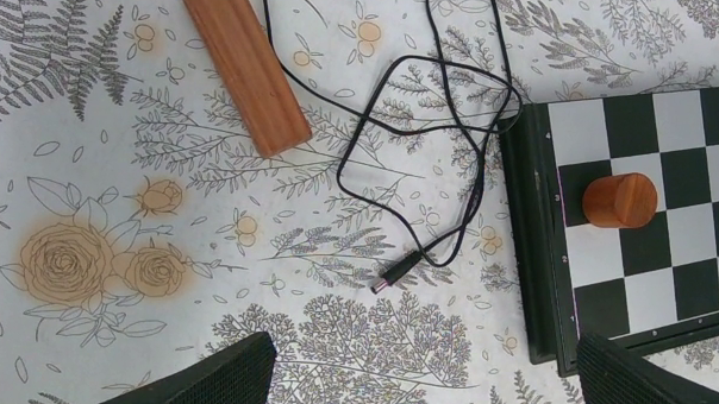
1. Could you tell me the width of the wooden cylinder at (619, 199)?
Probably around 3.8 cm.
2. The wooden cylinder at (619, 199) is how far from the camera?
It's 26.9 cm away.
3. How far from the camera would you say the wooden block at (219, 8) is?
25.7 cm, roughly.
